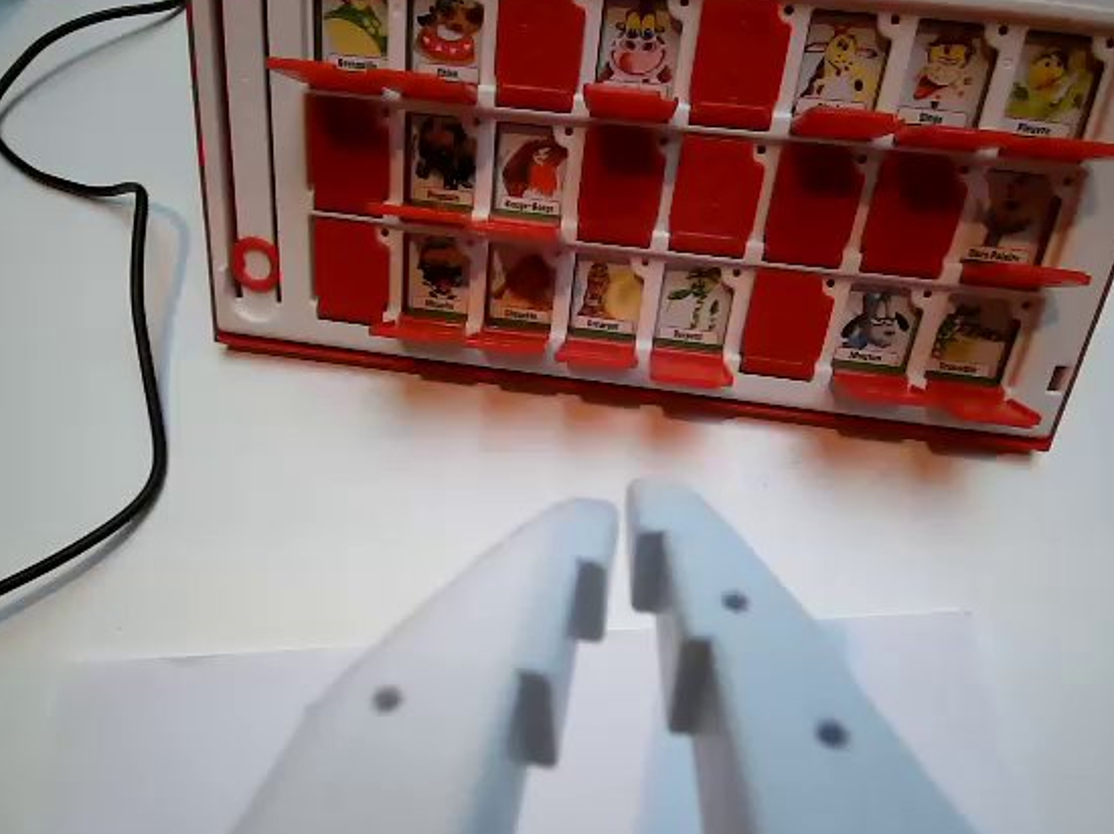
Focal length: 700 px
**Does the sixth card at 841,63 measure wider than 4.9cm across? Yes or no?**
no

